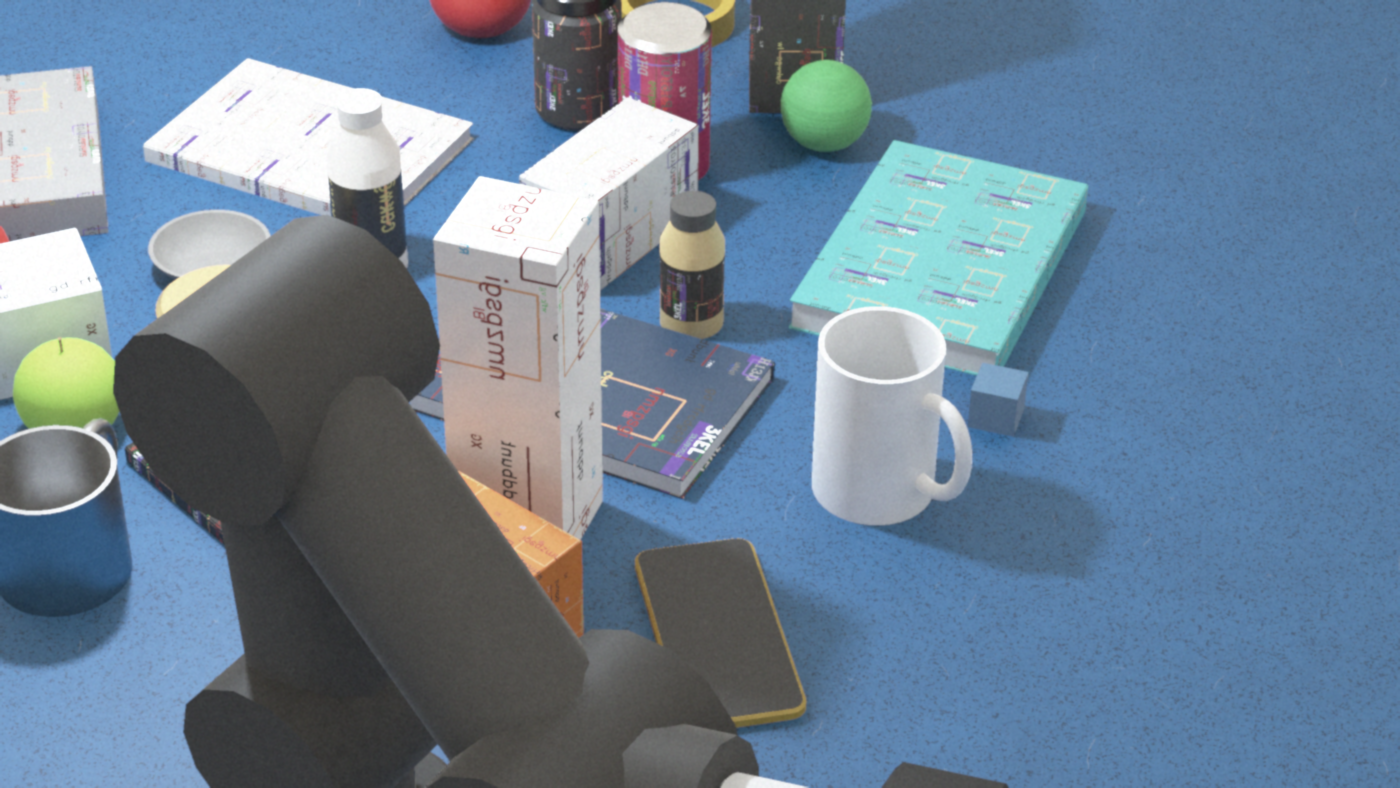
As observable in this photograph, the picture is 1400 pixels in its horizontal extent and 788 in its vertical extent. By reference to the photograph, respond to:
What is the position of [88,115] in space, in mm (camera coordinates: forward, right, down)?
(1949, -443, -202)

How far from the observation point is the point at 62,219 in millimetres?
1877

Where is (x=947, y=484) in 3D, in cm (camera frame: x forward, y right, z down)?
(162.6, 15.0, 5.5)

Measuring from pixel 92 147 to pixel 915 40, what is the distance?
64.1 cm

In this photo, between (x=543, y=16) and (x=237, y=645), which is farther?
(x=543, y=16)

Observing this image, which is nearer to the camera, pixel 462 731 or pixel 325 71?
pixel 462 731

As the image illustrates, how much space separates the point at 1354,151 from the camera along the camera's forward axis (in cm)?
199.5

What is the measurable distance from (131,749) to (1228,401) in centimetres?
73.7

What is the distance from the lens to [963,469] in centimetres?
160.7

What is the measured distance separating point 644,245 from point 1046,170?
0.31m

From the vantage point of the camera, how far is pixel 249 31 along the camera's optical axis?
2111 millimetres

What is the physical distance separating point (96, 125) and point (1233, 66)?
0.86 metres

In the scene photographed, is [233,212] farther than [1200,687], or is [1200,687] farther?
[233,212]

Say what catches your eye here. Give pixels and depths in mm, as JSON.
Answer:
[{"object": "mug", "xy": [882, 418], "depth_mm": 1605}, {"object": "ball", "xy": [826, 106], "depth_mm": 1940}]

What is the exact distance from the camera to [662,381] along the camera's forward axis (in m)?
1.74

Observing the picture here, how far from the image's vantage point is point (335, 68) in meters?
2.07

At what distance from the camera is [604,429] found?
170.3 cm

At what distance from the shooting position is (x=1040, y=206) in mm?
1891
